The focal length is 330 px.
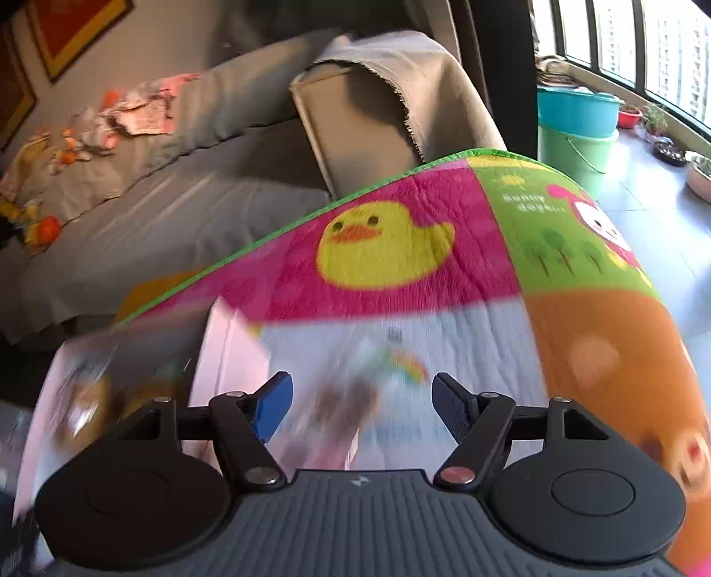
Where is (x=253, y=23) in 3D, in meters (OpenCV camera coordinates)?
(-0.377, -0.976, 0.822)

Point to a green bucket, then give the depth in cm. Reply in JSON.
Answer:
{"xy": [573, 151], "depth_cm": 86.9}

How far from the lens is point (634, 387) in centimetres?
13.8

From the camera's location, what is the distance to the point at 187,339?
0.643ft

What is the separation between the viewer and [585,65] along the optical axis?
6.176 ft

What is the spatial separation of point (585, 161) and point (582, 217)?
0.935m

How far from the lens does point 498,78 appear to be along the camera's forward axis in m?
0.723

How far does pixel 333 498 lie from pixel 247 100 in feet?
3.894

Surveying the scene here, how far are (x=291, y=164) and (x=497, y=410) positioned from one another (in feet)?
2.269

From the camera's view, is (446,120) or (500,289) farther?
(446,120)

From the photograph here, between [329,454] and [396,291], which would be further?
[396,291]

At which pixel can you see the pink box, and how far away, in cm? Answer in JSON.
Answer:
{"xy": [222, 355], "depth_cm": 17.0}

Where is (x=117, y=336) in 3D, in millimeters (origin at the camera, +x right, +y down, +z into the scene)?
(-181, 28, 199)

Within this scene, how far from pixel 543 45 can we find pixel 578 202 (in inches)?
138.88

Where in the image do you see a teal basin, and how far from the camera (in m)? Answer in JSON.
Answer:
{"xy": [578, 111], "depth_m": 0.769}

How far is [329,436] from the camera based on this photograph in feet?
0.592

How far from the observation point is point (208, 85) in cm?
89.5

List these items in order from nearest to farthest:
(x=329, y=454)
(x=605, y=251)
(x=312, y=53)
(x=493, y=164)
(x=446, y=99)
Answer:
1. (x=329, y=454)
2. (x=605, y=251)
3. (x=493, y=164)
4. (x=446, y=99)
5. (x=312, y=53)

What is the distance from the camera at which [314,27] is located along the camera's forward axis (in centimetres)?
83.4

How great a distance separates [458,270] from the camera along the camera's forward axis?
0.781 ft
